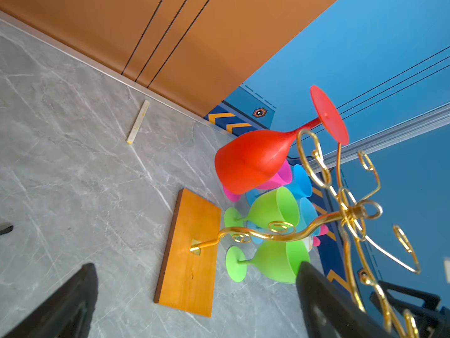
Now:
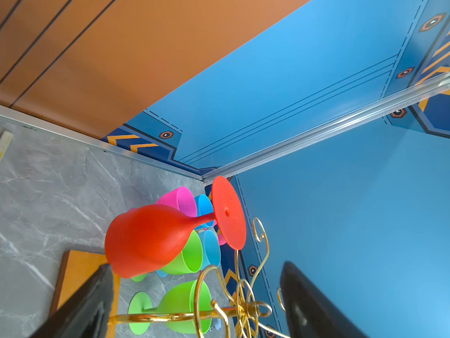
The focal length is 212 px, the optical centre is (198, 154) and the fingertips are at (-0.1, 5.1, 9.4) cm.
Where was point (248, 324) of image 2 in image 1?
[353, 223]
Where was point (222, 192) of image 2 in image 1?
[321, 102]
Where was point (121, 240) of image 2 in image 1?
[229, 155]
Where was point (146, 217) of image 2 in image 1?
[250, 136]
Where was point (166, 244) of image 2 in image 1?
[267, 151]
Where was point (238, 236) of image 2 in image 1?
[338, 131]
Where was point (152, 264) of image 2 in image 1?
[255, 172]
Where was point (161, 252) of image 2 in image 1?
[264, 159]
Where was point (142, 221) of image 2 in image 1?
[247, 139]
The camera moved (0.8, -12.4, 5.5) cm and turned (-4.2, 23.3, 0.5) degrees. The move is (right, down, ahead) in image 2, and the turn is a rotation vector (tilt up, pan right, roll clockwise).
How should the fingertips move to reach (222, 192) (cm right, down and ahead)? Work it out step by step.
In image 1: (321, 102)
Lens distortion: small
Corrected for the turn = (321, 102) rotated by (4.2, -23.3, -0.5) degrees = (224, 92)
Parallax in y = 92 − 192 = -100 px
Pixels from centre = 92 − 154 = -62 px
Depth = (focal length × move down − pixels from centre × move ahead) ÷ parallax = (212 × (-12.4) − (-62) × 5.5) ÷ (-100) = (-2628.8 − (-341)) ÷ (-100) = -2287.8 ÷ (-100) = 22.9 cm
Right of the camera ≈ 2.6 cm
Down from the camera ≈ 3.9 cm
From the fingertips = (right, down, depth) − fingertips = (2.6, 3.9, 22.9) − (-0.1, 5.1, 9.4) = (2.7, -1.2, 13.5) cm
Between the fingers? no
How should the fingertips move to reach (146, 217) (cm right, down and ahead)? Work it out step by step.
In image 1: (250, 136)
Lens distortion: small
Corrected for the turn = (250, 136) rotated by (4.2, -23.3, -0.5) degrees = (162, 120)
Parallax in y = 120 − 217 = -97 px
Pixels from centre = 120 − 154 = -34 px
Depth = (focal length × move down − pixels from centre × move ahead) ÷ parallax = (212 × (-12.4) − (-34) × 5.5) ÷ (-97) = (-2628.8 − (-187)) ÷ (-97) = -2441.8 ÷ (-97) = 25.2 cm
Right of the camera ≈ -6.2 cm
Down from the camera ≈ 7.1 cm
From the fingertips = (right, down, depth) − fingertips = (-6.2, 7.1, 25.2) − (-0.1, 5.1, 9.4) = (-6.1, 2.0, 15.8) cm
Between the fingers? no
